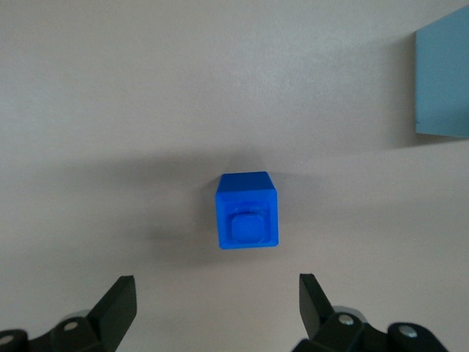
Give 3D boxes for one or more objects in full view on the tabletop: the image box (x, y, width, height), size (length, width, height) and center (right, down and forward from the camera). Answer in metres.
- blue plastic cube: [215, 172, 63, 77], [0.047, 0.045, 0.070], [0.010, 0.024, 0.240] m

